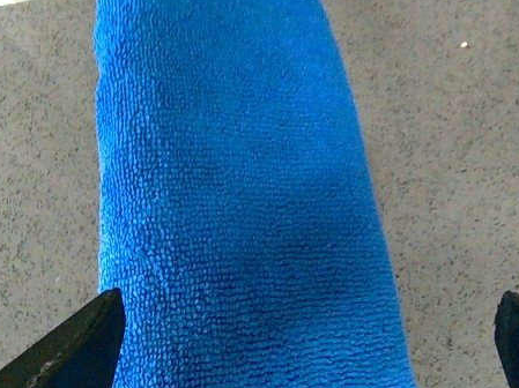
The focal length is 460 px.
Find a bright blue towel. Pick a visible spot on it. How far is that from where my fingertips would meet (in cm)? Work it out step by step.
Where the fingertips would meet: at (302, 310), depth ≈ 10.2 cm
Bright blue towel: at (264, 370), depth ≈ 13.9 cm
Forward = object depth − fingertip depth = 13.9 − 10.2 = 3.7 cm
Right of the fingertips ≈ -0.8 cm
Down from the fingertips ≈ 2.6 cm
Straight-line distance = √(forward² + right² + down²) = √(3.7² + (-0.8)² + 2.6²) = 4.6 cm
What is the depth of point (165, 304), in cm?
13.5
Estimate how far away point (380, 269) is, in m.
0.172
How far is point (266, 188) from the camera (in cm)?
16.3
